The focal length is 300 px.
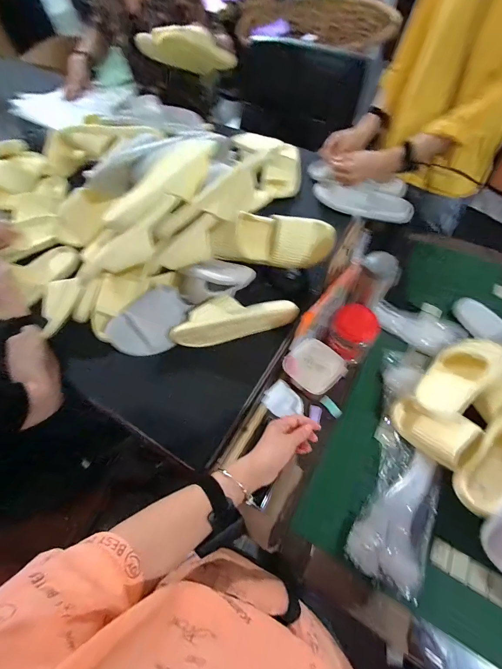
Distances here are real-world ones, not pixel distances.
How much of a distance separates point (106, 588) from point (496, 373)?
72.5cm

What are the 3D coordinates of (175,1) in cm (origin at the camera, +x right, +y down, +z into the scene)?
(-27.7, -122.5, 110.2)

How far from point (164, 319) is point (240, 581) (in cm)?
45.9

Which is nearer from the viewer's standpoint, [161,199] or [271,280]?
[161,199]

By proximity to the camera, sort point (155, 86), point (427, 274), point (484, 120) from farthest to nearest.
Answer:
point (155, 86) > point (427, 274) > point (484, 120)

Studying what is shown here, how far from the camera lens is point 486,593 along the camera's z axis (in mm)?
503

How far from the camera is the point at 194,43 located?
0.896 metres

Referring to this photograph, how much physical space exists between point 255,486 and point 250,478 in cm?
1.8

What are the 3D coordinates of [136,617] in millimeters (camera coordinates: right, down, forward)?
(-97, 240, 253)

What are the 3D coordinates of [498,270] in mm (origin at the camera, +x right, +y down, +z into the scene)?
(683, -177, 825)

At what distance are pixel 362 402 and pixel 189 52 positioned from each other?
3.753 ft

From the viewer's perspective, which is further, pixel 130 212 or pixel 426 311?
pixel 426 311

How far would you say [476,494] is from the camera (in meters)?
0.534

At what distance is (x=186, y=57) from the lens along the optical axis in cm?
92.4

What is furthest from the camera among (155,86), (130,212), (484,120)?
(155,86)

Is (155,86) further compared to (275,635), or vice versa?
(155,86)

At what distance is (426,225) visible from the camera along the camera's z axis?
89.8 centimetres

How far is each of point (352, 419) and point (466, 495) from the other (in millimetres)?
251

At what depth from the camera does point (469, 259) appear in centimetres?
86.6

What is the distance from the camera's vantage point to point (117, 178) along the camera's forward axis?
2.085 ft

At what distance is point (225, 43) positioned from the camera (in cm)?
100.2

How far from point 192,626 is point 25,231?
2.910ft

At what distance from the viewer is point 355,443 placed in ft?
2.270
